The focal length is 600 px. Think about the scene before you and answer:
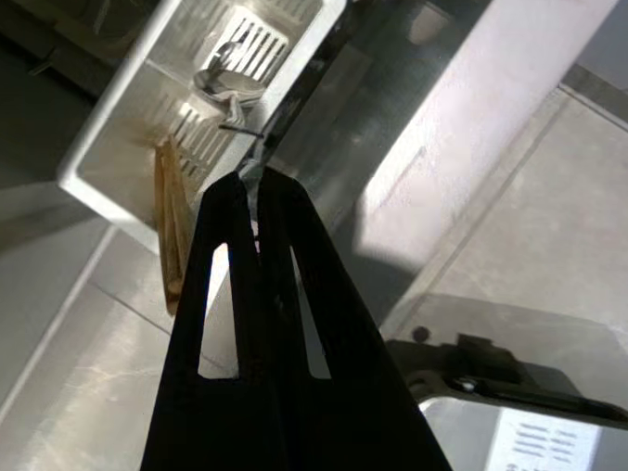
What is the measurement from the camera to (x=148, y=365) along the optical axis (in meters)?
0.928

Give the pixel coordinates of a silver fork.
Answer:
(226, 89)

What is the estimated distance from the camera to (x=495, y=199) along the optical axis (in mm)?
904

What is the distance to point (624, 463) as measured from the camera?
2.281ft

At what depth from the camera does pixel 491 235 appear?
2.983ft

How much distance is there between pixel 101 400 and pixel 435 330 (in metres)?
0.538

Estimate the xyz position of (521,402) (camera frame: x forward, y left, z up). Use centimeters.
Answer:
(70.5, -22.0, -18.2)

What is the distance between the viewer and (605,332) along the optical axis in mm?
936

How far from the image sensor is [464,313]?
93.2 centimetres

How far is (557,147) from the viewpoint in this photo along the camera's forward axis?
0.888m

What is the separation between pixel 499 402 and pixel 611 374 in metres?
0.339

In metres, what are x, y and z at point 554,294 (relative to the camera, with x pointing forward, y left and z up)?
(0.925, -0.332, -0.083)

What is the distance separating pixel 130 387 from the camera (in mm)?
935

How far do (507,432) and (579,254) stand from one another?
0.333m
